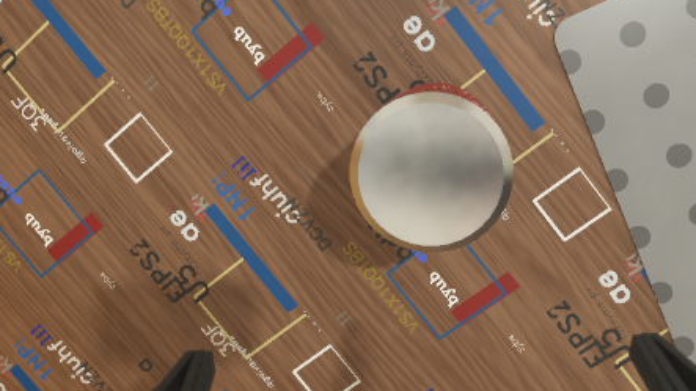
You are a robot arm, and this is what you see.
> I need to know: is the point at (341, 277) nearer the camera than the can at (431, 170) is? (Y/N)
N
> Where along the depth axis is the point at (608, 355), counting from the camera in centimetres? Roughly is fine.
38 centimetres
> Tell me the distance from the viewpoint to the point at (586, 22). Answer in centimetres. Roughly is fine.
34 centimetres
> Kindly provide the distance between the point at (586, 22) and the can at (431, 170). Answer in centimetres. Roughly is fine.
16 centimetres
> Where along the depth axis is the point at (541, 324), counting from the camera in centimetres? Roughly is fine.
38 centimetres
